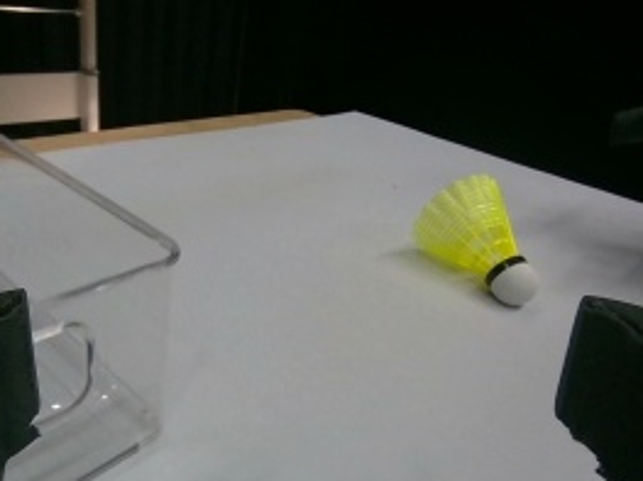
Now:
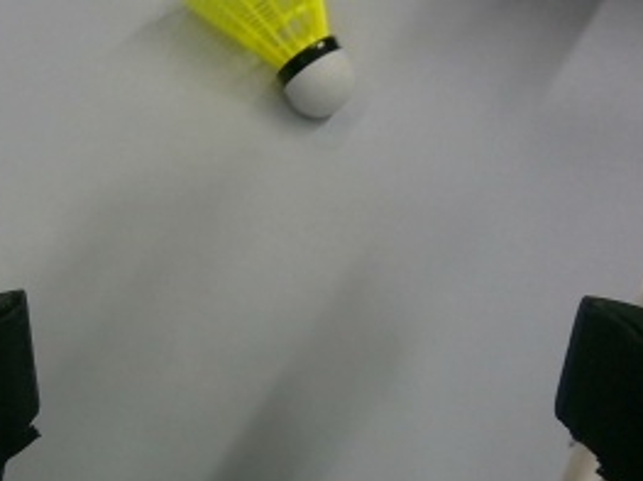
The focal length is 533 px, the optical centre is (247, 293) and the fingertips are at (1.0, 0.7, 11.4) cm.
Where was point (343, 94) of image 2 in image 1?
[531, 288]
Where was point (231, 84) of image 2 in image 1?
[448, 285]
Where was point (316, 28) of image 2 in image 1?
[509, 251]
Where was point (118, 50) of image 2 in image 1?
[367, 262]
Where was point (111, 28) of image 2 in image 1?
[366, 250]
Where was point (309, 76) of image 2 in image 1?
[510, 273]
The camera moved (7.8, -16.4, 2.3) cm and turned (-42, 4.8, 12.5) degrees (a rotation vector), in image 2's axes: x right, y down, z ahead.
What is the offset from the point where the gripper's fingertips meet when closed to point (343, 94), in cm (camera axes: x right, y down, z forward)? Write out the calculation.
Same point in image 1: (531, 288)
Lens distortion: small
Without the rotation = (531, 288) rotated by (42, -4.8, -12.5) degrees = (512, -274)
Shift in y = -274 - 94 = -368 px
Pixels from centre = -274 - 293 = -567 px
Depth = (focal length * move down - pixels from centre * move ahead) / shift = (533 * (-16.4) - (-567) * 2.3) / (-368) = (-8741.2 - (-1304.1)) / (-368) = -7437.1 / (-368) = 20.2 cm
Right of the camera = (x - centre x) * depth / focal length = (343 - 247) * 20.2 / 533 = 3.6 cm
Down from the camera = (y - centre y) * depth / focal length = (94 - 293) * 20.2 / 533 = -7.5 cm
Offset = (right, down, depth) - fingertips = (3.6, -7.5, 20.2) - (1.0, 0.7, 11.4) = (2.6, -8.2, 8.8) cm
Between the fingers? no
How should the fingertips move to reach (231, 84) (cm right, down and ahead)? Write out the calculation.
Same point in image 1: (448, 285)
Lens distortion: small
Without the rotation = (448, 285) rotated by (42, -4.8, -12.5) degrees = (402, -254)
Shift in y = -254 - 84 = -338 px
Pixels from centre = -254 - 293 = -547 px
Depth = (focal length * move down - pixels from centre * move ahead) / shift = (533 * (-16.4) - (-547) * 2.3) / (-338) = (-8741.2 - (-1258.1)) / (-338) = -7483.1 / (-338) = 22.1 cm
Right of the camera = (x - centre x) * depth / focal length = (231 - 247) * 22.1 / 533 = -0.7 cm
Down from the camera = (y - centre y) * depth / focal length = (84 - 293) * 22.1 / 533 = -8.7 cm
Offset = (right, down, depth) - fingertips = (-0.7, -8.7, 22.1) - (1.0, 0.7, 11.4) = (-1.7, -9.4, 10.7) cm
Between the fingers? no
